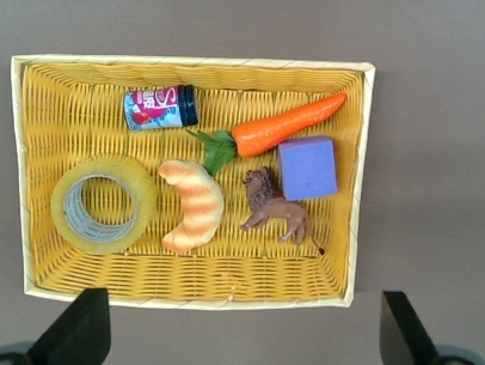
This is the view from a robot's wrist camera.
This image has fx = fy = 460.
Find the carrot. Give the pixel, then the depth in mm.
(277, 126), 534 millimeters

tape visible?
yep

